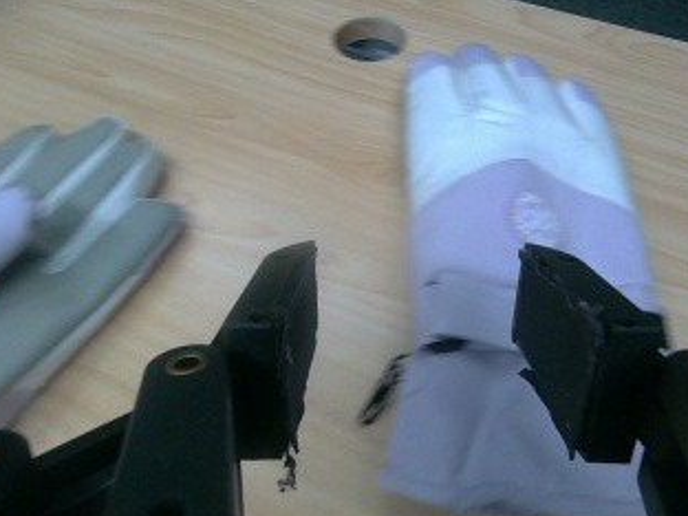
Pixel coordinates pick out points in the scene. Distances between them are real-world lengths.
- distance the point at (651, 190) to the point at (616, 362): 22.5 centimeters.
- larger camera distance the point at (283, 190) or the point at (616, 362): The point at (283, 190).
- the point at (173, 327) distance from viewpoint: 22.2 centimeters.
- the point at (217, 486) depth value: 4.9 centimeters.
- depth reading for the point at (84, 49): 33.6 centimeters.
- the point at (686, 87) vs the point at (651, 190) depth delta: 4.0 centimeters.
- d(the point at (84, 49), the point at (173, 327)): 23.0 centimeters.
- distance between the point at (686, 87) and the point at (217, 486): 35.5 centimeters.
